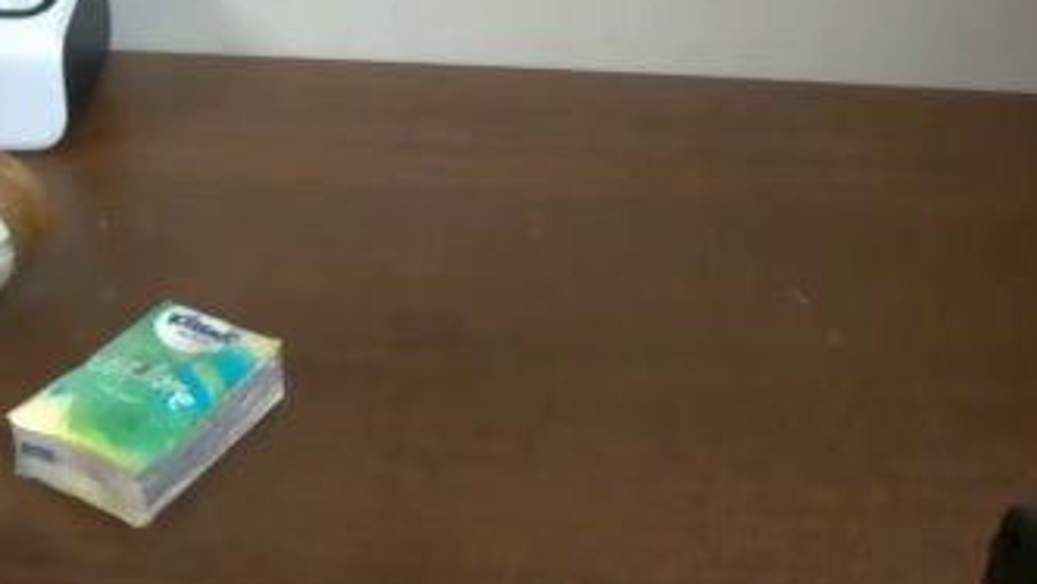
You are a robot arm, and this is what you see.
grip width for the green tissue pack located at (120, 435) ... 7.3cm
